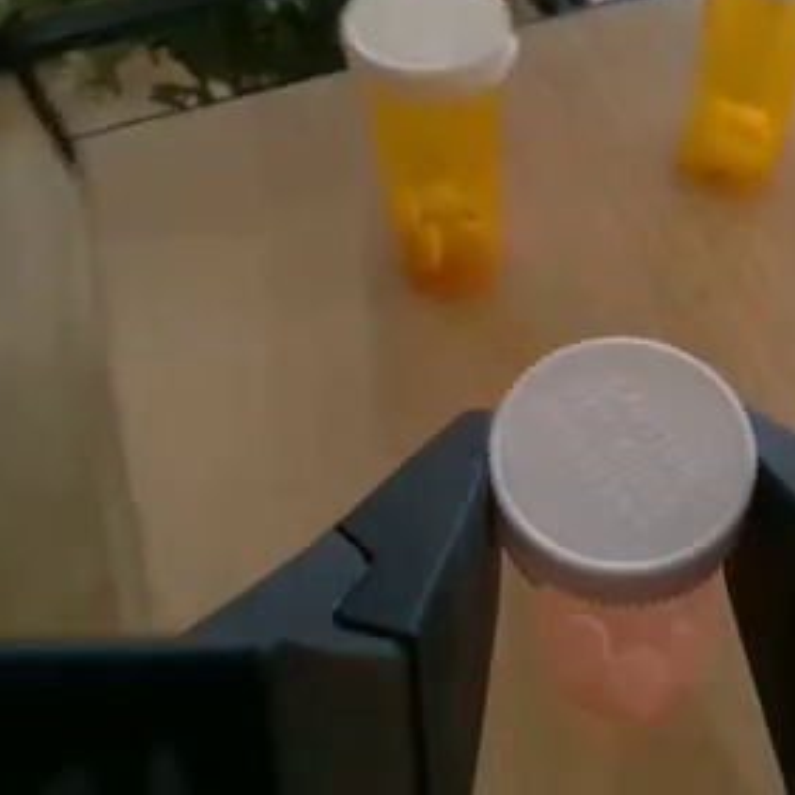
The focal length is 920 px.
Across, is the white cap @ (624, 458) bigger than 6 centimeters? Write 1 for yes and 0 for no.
0
